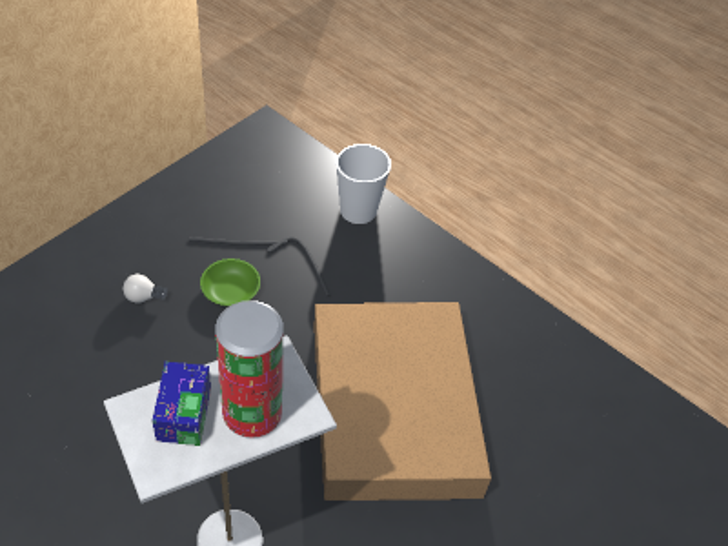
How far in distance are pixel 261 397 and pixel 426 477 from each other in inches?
14.11

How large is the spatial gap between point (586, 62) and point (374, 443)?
6.589 feet

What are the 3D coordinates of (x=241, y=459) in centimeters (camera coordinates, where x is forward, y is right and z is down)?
(79.0, -10.5, 16.0)

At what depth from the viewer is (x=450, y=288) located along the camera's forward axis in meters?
1.294

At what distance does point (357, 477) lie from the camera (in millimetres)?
1043

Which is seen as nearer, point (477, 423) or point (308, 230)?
point (477, 423)

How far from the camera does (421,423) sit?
1.095 metres

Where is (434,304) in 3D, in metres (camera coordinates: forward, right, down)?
(1.207, 0.087, 0.041)

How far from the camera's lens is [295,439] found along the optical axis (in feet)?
2.649

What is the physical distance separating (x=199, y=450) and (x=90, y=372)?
16.71 inches

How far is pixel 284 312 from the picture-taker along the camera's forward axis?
49.06 inches

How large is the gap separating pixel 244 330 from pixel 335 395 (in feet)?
1.355

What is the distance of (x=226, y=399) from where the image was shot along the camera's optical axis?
767mm

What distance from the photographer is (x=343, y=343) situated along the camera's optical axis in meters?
1.158

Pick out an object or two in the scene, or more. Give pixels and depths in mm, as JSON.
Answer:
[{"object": "bulb", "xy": [142, 290], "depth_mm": 1212}, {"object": "bowl", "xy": [230, 283], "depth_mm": 1265}, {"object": "cup", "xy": [361, 193], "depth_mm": 1298}, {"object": "box", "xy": [399, 403], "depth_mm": 1110}]

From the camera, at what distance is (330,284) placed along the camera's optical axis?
1282mm
